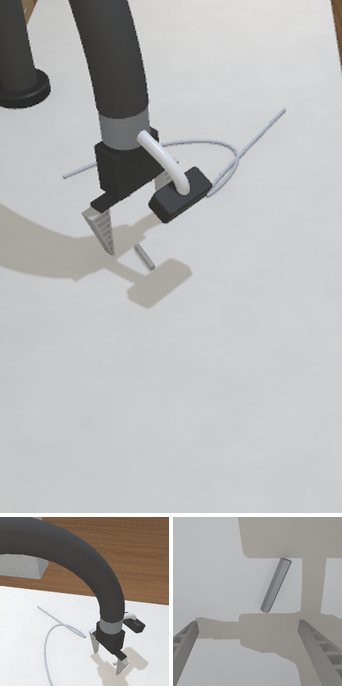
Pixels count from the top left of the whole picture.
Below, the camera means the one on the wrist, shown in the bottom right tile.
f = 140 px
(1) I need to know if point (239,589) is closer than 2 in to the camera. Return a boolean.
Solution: false
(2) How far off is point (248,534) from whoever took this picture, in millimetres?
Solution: 91
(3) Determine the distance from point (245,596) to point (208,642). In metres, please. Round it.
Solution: 0.06
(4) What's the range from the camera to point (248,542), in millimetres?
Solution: 94
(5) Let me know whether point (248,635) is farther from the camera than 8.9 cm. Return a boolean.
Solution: true
